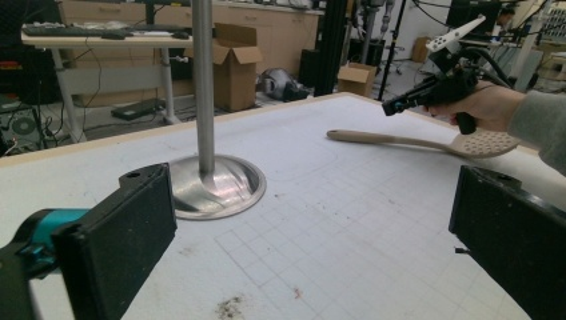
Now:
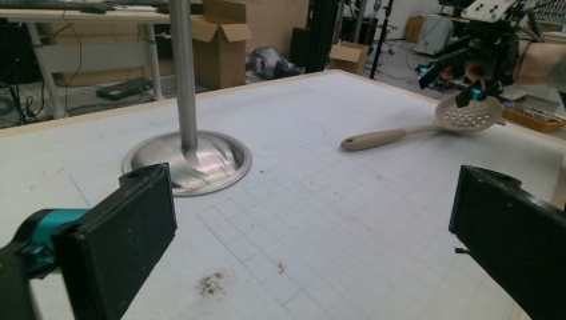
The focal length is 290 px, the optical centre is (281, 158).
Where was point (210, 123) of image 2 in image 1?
[224, 147]
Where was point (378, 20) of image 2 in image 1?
[385, 42]
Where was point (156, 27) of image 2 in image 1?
[171, 51]
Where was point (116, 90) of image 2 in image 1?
[131, 110]
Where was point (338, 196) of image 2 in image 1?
[351, 221]
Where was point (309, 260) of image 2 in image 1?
[324, 285]
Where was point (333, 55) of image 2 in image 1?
[341, 76]
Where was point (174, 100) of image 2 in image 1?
[192, 123]
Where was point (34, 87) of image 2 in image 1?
[53, 107]
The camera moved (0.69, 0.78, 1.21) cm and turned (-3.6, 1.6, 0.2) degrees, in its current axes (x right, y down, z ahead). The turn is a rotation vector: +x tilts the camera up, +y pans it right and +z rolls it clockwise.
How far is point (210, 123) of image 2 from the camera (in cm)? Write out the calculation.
In image 1: (224, 147)
Lens distortion: small
Corrected for the turn = (224, 147) rotated by (3.6, -1.6, -0.2) degrees = (215, 129)
Shift in y = 129 − 123 = 6 px, too small to triangulate
Depth by eye ≈ 44.5 cm
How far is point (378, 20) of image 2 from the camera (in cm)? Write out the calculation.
In image 1: (385, 42)
Lens distortion: small
Corrected for the turn = (385, 42) rotated by (3.6, -1.6, -0.2) degrees = (378, 21)
Shift in y = 21 − 20 = 1 px, too small to triangulate
Depth by eye ≈ 337.8 cm
